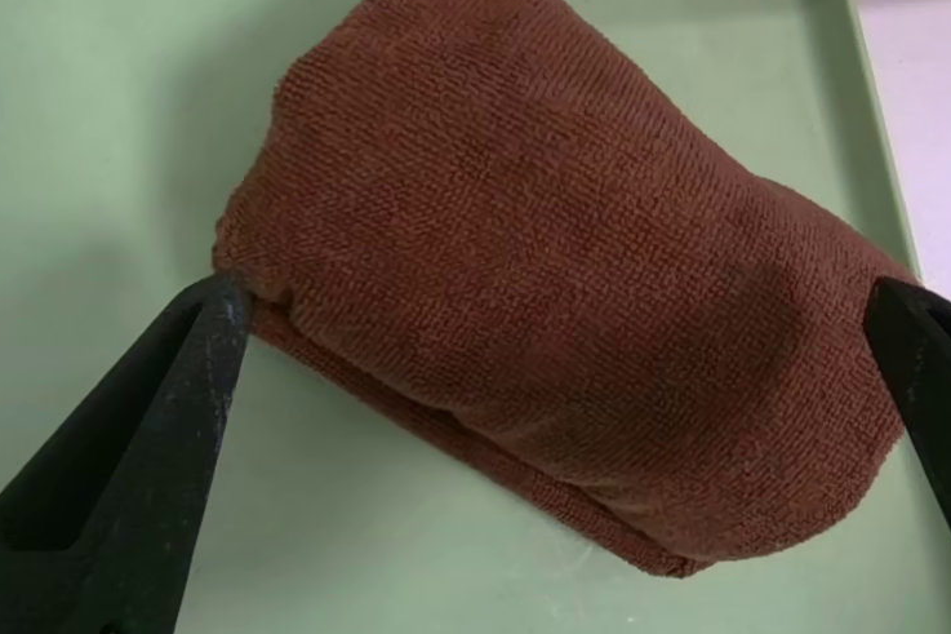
- How long is the folded brown cloth physically?
- Approx. 12 centimeters.
- Judging by the image, how wide do you think the folded brown cloth is?
- Approx. 8 centimeters.
- How far away does the folded brown cloth sit from the point where this was shot?
- Approx. 14 centimeters.
